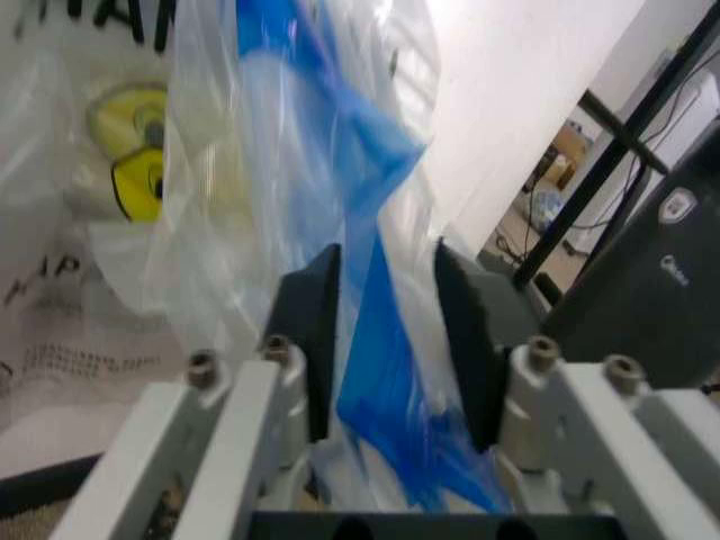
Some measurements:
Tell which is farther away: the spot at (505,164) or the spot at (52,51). The spot at (505,164).
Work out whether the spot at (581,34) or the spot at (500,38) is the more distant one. The spot at (581,34).
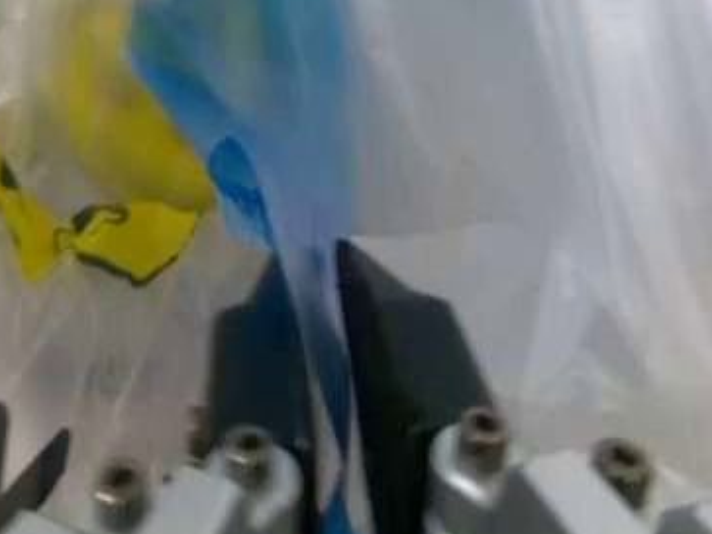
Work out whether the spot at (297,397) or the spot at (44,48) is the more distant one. The spot at (44,48).
